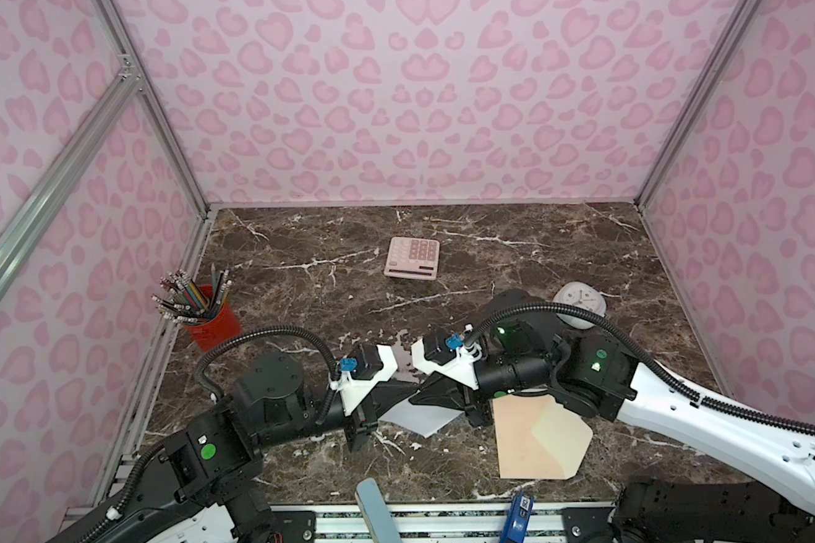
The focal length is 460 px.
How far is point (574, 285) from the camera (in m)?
1.030
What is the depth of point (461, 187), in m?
1.240
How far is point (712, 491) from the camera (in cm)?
56.1
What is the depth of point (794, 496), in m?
0.419
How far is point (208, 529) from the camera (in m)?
0.612
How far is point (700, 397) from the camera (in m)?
0.454
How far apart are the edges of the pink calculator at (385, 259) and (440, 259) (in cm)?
13.0
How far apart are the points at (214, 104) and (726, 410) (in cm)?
105.9
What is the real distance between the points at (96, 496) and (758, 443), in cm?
101.0
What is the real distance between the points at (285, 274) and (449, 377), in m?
0.640
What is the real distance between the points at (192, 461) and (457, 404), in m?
0.322
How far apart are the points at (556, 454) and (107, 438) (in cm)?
84.2
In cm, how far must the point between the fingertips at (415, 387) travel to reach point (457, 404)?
6.1
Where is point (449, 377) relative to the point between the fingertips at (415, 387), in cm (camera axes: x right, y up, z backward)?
3.9, 3.0, 6.0
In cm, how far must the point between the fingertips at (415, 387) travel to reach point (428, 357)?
10.0
